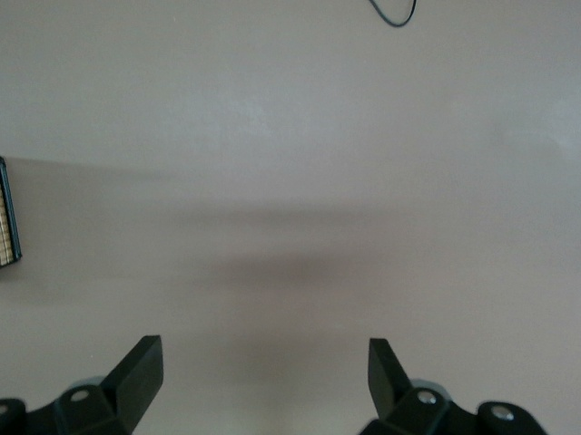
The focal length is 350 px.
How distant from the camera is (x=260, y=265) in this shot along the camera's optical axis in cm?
56.4

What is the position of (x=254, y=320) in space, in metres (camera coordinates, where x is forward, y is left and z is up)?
(0.579, 0.063, -0.167)

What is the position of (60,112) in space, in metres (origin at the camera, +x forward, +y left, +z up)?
(0.501, 0.335, 0.153)

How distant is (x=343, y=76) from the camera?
20.68 inches

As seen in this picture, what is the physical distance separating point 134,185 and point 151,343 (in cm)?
43.9

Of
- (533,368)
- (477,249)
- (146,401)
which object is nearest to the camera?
(146,401)

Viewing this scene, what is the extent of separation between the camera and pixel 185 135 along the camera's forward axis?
1.708 feet

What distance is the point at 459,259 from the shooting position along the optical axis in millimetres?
592

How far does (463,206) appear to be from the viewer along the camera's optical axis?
22.67 inches

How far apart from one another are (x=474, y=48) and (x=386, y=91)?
0.496 ft

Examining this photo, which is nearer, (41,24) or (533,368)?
(41,24)

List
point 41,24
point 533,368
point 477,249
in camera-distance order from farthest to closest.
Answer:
1. point 533,368
2. point 477,249
3. point 41,24

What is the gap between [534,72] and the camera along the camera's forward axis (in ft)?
1.797

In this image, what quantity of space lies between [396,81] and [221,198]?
1.056 feet

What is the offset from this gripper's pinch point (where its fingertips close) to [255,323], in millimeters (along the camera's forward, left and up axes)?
(416, 51, -113)

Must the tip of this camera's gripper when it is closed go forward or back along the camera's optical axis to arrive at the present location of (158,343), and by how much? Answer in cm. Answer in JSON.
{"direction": "back", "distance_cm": 1.9}

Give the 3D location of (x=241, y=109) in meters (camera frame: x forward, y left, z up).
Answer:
(0.521, 0.077, 0.163)

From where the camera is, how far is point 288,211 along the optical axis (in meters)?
0.553

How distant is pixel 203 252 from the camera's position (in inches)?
21.74

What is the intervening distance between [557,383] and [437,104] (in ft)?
1.867

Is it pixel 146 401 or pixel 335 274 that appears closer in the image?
pixel 146 401

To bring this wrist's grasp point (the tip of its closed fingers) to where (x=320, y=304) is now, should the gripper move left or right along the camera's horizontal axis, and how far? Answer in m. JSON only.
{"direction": "right", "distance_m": 0.057}

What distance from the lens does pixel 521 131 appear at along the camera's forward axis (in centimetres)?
56.3

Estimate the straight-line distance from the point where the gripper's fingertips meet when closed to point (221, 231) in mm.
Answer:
400

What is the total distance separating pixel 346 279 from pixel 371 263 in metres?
0.050

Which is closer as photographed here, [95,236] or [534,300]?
[95,236]

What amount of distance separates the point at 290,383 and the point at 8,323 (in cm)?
46.1
